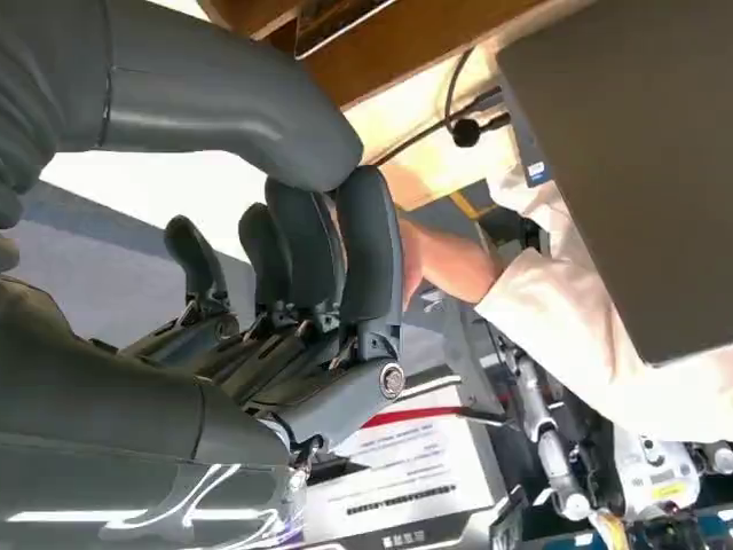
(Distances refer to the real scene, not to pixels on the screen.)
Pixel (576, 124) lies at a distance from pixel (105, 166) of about 0.35 meters.
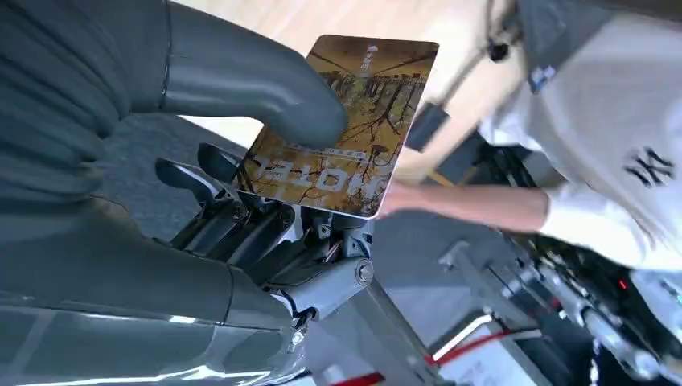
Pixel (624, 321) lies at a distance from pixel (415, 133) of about 1.77 meters.
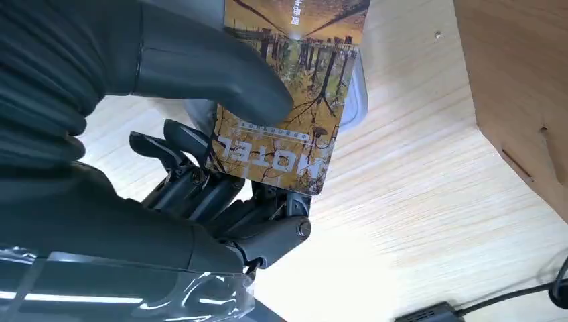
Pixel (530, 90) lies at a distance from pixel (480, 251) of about 0.22 meters.
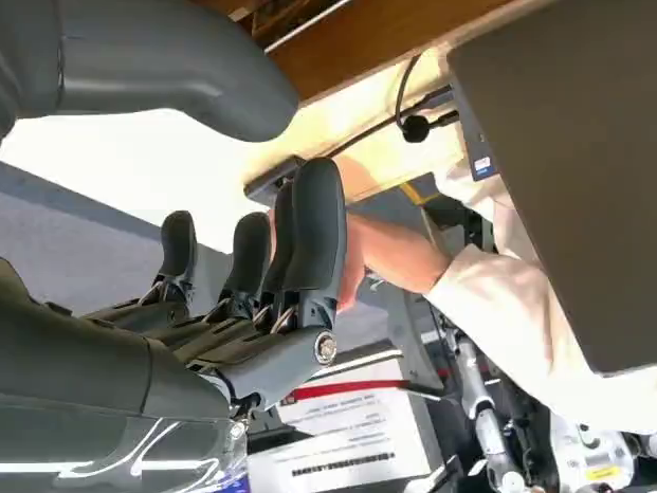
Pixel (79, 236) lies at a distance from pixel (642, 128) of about 2.16 meters.
